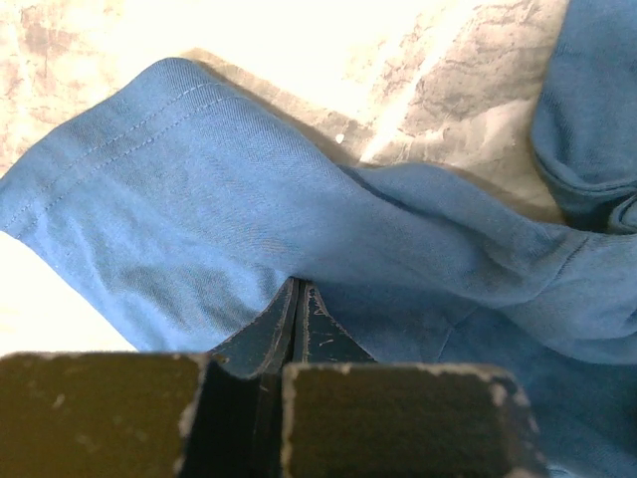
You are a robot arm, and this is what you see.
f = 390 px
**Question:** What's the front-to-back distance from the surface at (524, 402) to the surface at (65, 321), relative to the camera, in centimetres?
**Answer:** 16

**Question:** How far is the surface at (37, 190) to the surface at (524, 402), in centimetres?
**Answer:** 18

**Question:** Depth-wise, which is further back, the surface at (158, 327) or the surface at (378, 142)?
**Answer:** surface at (158, 327)

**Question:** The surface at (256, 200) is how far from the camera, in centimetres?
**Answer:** 13

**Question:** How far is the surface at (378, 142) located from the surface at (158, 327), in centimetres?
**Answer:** 12

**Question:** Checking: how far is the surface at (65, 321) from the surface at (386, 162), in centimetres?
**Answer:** 17

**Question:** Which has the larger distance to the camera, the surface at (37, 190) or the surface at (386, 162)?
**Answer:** surface at (37, 190)

